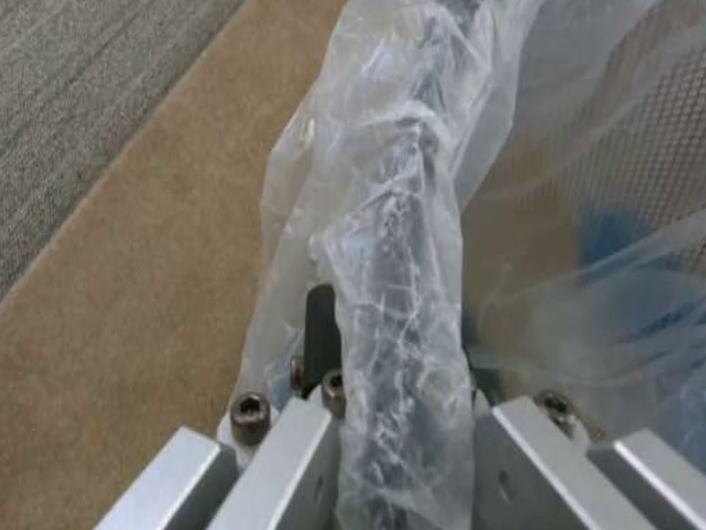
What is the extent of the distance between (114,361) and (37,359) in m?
0.07

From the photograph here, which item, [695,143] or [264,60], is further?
[264,60]

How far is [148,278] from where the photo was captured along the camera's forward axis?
19.54 inches

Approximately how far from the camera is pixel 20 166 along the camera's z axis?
0.48 m

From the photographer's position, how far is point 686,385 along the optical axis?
8.28 inches

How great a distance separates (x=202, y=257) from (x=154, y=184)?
9.3 centimetres

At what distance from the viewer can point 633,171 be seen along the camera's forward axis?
21.4 centimetres

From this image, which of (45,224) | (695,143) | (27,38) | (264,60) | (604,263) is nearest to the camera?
(695,143)

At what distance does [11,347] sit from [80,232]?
11.6cm

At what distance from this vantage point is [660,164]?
0.680 ft

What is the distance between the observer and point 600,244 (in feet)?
0.77

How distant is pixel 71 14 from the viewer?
0.59 metres

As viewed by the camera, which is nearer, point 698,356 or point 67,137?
point 698,356

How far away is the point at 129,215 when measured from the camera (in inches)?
20.25

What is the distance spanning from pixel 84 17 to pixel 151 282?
0.32 meters

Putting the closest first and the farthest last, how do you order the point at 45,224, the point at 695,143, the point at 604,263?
the point at 695,143 → the point at 604,263 → the point at 45,224

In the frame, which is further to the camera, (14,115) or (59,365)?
(14,115)

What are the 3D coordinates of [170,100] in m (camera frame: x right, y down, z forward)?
(-0.250, -0.170, 0.604)

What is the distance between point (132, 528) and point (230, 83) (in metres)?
0.65

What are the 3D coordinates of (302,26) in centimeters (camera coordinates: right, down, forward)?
(-8.9, -31.1, 78.1)

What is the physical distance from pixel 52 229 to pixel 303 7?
514 mm

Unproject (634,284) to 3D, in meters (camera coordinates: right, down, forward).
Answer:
(0.138, 0.007, 0.226)

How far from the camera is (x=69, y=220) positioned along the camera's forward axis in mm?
481
